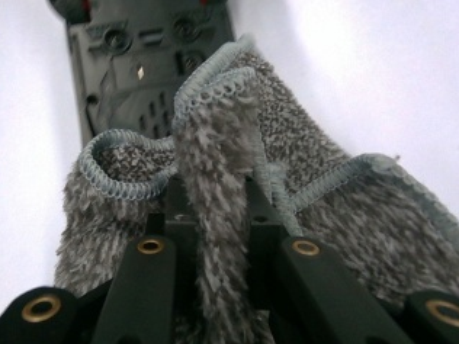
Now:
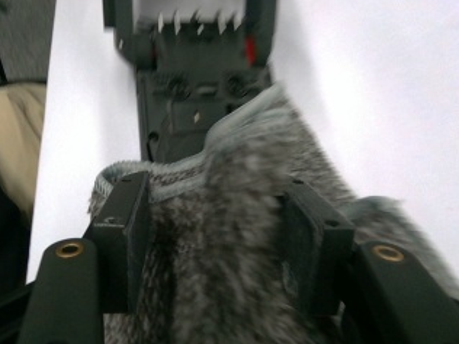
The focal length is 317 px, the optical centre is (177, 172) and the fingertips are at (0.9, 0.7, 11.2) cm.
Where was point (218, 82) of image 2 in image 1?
[163, 27]
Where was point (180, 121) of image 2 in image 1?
[122, 78]
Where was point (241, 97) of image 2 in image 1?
[192, 42]
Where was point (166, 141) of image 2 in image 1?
[106, 103]
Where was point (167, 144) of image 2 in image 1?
[108, 107]
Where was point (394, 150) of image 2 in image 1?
[389, 88]
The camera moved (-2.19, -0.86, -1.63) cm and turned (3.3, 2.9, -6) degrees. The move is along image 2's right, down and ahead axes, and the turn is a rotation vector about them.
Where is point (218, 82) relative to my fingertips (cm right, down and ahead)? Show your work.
Same point in image 1: (163, 27)
Lens distortion: small
Without the rotation = (163, 27) rotated by (-3.3, -2.9, 6) degrees = (161, 47)
Disparity in x = 161 - 218 = -57 px
Pixels from centre = 161 - 177 = -16 px
Depth = (focal length * move right - pixels from centre * move ahead) / disparity = (317 * (-2.19) - (-16) * (-1.63)) / (-57) = (-694.23 - 26.08) / (-57) = -720.31 / (-57) = 12.6 cm
Right of the camera = (x - centre x) * depth / focal length = (218 - 177) * 12.6 / 317 = 1.6 cm
Down from the camera = (y - centre y) * depth / focal length = (82 - 172) * 12.6 / 317 = -3.6 cm
Offset = (right, down, depth) - fingertips = (1.6, -3.6, 12.6) - (0.9, 0.7, 11.2) = (0.7, -4.3, 1.4) cm
Between the fingers? no
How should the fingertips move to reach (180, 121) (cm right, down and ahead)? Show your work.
Same point in image 1: (122, 78)
Lens distortion: small
Without the rotation = (122, 78) rotated by (-3.3, -2.9, 6) degrees = (116, 91)
Disparity in x = 116 - 180 = -64 px
Pixels from centre = 116 - 177 = -61 px
Depth = (focal length * move right - pixels from centre * move ahead) / disparity = (317 * (-2.19) - (-61) * (-1.63)) / (-64) = (-694.23 - 99.43) / (-64) = -793.66 / (-64) = 12.4 cm
Right of the camera = (x - centre x) * depth / focal length = (180 - 177) * 12.4 / 317 = 0.1 cm
Down from the camera = (y - centre y) * depth / focal length = (121 - 172) * 12.4 / 317 = -2.0 cm
Offset = (right, down, depth) - fingertips = (0.1, -2.0, 12.4) - (0.9, 0.7, 11.2) = (-0.8, -2.7, 1.2) cm
Between the fingers? no
